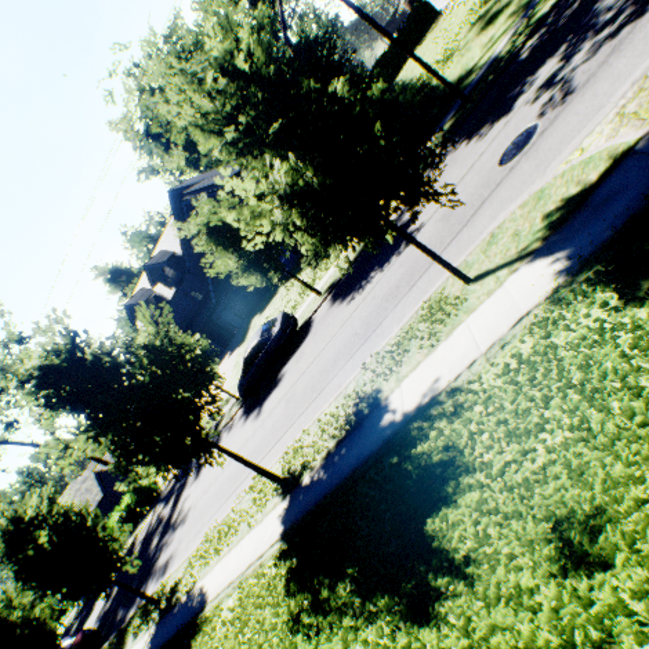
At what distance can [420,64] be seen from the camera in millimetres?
16359

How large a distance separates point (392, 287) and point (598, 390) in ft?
27.6

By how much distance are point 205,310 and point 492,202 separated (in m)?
34.1

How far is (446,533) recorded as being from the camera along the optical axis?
5123 mm

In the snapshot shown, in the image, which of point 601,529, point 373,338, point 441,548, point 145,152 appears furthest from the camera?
point 145,152

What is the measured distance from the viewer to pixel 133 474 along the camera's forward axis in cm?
1008

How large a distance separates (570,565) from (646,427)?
1.30 metres

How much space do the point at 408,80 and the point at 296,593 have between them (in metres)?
39.2

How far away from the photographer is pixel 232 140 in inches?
269

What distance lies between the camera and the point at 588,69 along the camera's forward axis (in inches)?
381

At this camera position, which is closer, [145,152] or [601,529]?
[601,529]

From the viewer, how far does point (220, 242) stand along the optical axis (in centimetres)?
1915

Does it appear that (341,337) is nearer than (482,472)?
No

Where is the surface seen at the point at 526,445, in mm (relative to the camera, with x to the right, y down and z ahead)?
(2166, 1308, 4873)

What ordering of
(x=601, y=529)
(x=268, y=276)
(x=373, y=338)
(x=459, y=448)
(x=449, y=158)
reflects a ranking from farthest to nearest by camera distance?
(x=268, y=276) > (x=449, y=158) > (x=373, y=338) > (x=459, y=448) > (x=601, y=529)

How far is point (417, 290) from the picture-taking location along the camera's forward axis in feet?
36.1

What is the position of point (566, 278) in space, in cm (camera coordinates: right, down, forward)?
(328, -62, 624)

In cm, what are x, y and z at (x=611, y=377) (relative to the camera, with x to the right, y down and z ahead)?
(277, 52, 446)

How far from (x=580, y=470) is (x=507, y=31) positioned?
20023mm

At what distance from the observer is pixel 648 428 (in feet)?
12.5

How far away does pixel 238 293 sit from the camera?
38.3 m

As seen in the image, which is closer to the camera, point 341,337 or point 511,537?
point 511,537

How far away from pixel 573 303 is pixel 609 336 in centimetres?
103
